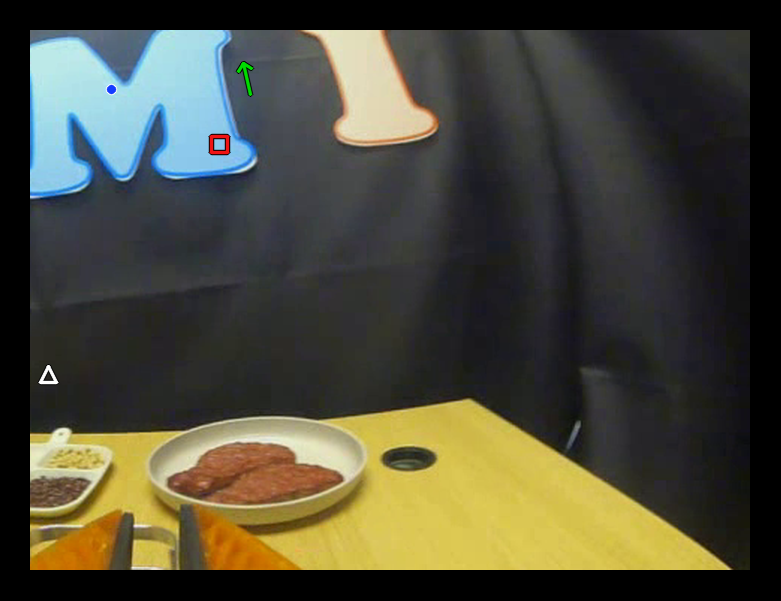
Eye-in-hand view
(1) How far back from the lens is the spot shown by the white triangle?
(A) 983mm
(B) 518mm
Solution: B
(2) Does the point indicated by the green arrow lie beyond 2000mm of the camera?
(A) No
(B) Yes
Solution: A
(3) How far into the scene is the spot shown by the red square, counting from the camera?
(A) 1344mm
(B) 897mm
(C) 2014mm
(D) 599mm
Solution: D
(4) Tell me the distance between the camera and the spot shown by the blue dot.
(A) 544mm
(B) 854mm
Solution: A
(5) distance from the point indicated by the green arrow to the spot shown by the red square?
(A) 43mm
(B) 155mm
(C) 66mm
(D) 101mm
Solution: B
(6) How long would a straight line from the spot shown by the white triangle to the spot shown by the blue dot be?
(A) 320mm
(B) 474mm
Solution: B
